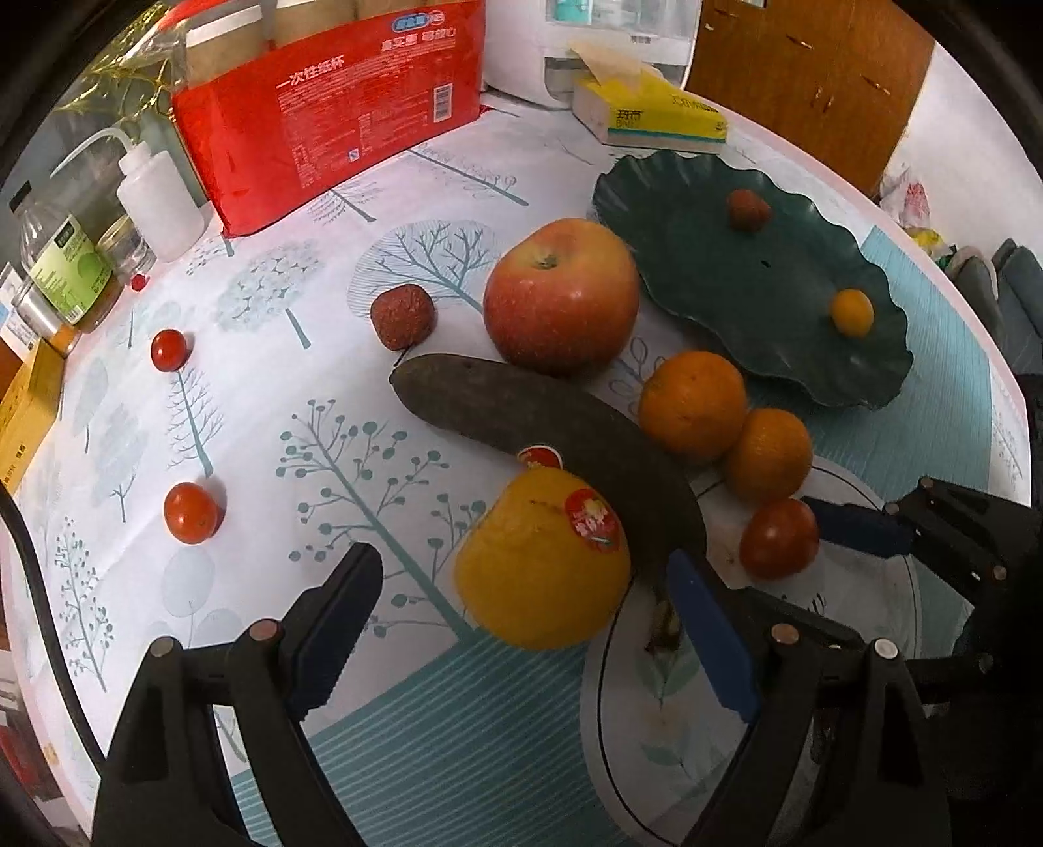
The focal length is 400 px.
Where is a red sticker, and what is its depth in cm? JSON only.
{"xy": [592, 518], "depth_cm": 10.7}
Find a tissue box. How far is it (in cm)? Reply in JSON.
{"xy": [657, 116], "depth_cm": 25.9}
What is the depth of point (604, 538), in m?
0.104
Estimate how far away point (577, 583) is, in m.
0.099
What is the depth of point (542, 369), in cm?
15.1
